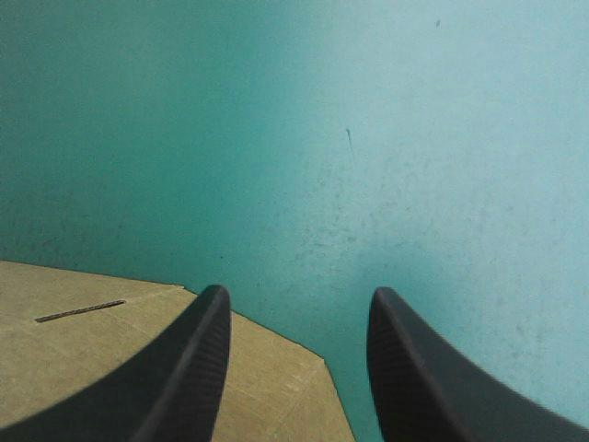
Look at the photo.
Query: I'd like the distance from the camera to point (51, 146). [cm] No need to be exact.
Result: It's about 35 centimeters away.
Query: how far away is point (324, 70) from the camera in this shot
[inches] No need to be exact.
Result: It's roughly 12 inches from the lens.
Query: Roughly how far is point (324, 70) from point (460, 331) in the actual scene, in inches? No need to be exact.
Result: I'd say 7 inches.
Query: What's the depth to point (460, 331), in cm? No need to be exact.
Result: The camera is 26 centimeters from point (460, 331).
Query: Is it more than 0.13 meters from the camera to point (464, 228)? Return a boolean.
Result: true
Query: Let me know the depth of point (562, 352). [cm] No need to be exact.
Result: The depth is 25 centimeters.
